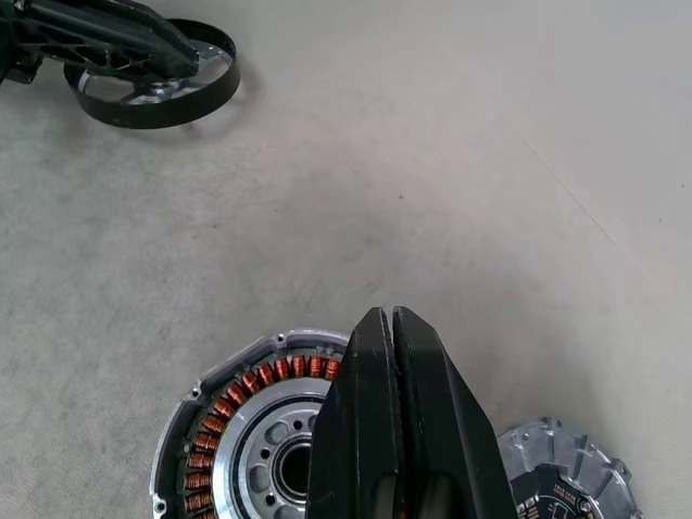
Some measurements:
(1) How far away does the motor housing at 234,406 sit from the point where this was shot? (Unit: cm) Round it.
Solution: 15 cm
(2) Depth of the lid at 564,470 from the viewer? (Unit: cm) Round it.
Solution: 16 cm
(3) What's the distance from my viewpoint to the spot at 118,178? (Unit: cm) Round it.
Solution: 21 cm
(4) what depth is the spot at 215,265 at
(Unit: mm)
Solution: 197 mm
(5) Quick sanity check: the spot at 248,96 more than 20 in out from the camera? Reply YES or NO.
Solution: NO
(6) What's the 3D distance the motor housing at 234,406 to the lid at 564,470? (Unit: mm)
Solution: 127 mm
